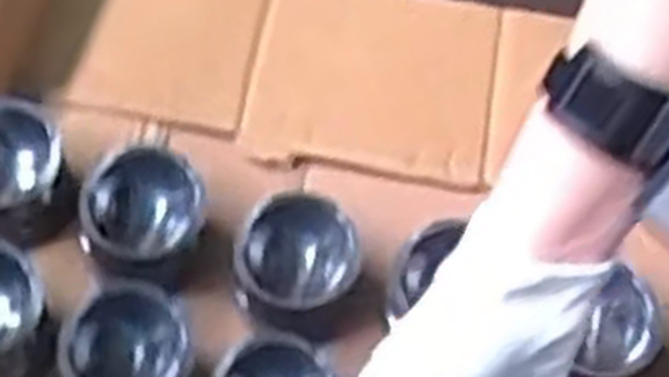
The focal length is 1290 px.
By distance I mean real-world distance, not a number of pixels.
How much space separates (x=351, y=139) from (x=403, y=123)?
4.3cm

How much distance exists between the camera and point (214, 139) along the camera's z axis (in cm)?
96.3

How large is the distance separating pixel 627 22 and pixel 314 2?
0.549 m

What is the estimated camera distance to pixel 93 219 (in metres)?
0.869

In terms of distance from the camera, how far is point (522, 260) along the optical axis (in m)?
0.531

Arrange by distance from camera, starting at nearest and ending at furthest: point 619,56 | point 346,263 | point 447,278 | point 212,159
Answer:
1. point 619,56
2. point 447,278
3. point 346,263
4. point 212,159

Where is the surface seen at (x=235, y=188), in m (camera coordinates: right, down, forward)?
(-0.073, 0.000, 0.951)

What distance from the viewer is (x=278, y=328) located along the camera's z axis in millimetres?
846

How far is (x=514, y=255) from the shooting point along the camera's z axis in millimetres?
533

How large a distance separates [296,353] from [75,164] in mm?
233

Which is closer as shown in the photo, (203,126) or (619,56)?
(619,56)

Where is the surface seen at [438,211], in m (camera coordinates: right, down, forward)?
(0.076, 0.017, 0.959)

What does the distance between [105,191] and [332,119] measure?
0.195 metres

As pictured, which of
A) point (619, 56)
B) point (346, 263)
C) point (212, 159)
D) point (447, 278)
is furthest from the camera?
point (212, 159)

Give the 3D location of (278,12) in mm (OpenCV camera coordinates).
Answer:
(-44, -139, 1015)

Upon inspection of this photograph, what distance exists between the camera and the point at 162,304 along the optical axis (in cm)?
86.0

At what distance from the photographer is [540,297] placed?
534 mm

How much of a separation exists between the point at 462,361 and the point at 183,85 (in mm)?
489

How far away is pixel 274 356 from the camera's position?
84.1 cm

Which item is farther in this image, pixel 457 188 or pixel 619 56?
pixel 457 188

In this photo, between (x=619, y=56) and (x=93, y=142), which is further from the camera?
(x=93, y=142)

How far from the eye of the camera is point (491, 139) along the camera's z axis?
0.989 m

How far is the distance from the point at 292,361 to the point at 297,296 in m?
0.056
